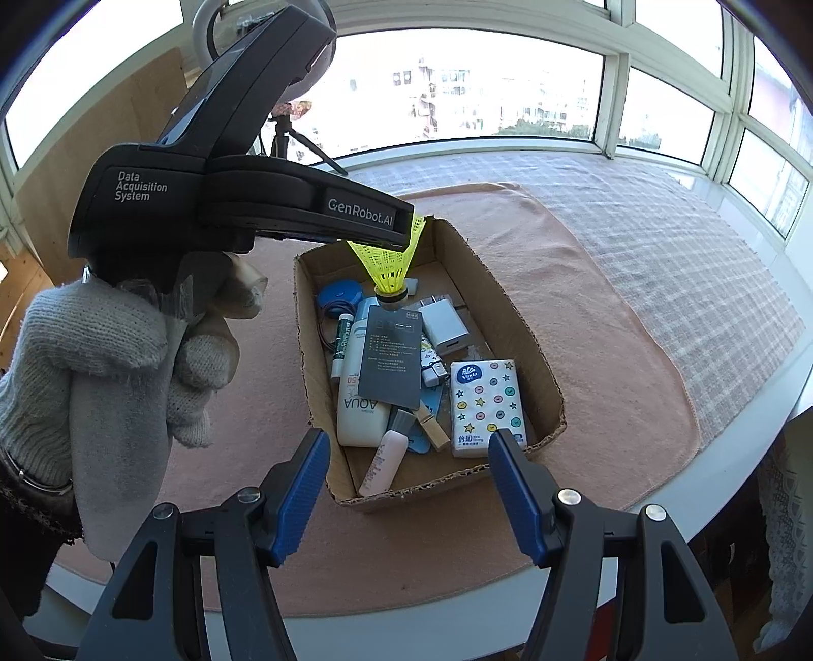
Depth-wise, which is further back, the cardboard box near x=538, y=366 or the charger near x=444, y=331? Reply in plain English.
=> Depth comparison of the cardboard box near x=538, y=366 and the charger near x=444, y=331: the farther is the charger.
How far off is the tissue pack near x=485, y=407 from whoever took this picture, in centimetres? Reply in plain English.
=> From the viewpoint of this photo, the tissue pack near x=485, y=407 is 22.3 centimetres away.
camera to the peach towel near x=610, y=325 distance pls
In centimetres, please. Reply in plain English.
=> The peach towel near x=610, y=325 sits 29.8 centimetres from the camera.
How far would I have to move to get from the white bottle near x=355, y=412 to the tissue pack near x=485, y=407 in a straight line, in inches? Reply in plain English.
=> Going straight from the white bottle near x=355, y=412 to the tissue pack near x=485, y=407 covers 3.9 inches.
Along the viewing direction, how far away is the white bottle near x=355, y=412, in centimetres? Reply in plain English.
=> The white bottle near x=355, y=412 lies at roughly 23.9 centimetres from the camera.
